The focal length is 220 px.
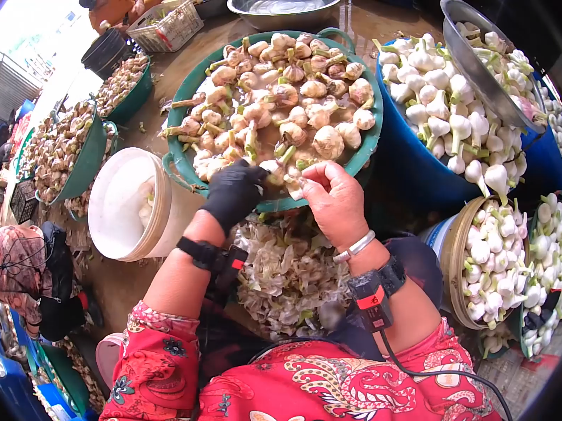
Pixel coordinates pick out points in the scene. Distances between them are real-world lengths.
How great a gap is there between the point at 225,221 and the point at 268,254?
363mm

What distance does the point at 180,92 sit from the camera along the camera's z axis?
1.600ft

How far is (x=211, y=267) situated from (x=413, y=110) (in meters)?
0.528

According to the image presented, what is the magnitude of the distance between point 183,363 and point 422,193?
0.704 m

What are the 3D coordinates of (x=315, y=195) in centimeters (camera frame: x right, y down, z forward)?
(4.1, -1.8, 25.2)

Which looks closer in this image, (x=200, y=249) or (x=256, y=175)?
(x=200, y=249)

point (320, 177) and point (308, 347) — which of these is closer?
point (320, 177)

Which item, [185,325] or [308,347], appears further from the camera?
[308,347]

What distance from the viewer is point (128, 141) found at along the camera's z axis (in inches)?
37.71

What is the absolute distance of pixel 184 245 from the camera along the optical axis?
0.904 ft

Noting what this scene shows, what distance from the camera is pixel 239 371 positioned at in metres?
0.211

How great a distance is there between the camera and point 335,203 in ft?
0.769

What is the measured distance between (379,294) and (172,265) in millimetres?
250

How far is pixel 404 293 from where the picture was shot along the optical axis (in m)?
0.214

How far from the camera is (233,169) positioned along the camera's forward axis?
1.044ft

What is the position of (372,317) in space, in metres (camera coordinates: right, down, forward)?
(0.095, 0.110, 0.188)

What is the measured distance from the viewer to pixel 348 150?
41.6 cm

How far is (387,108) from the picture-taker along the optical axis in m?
0.447

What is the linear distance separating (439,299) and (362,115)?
0.370 m

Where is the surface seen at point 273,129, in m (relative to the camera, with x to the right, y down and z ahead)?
(-0.015, -0.180, 0.457)

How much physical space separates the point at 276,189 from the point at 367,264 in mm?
247
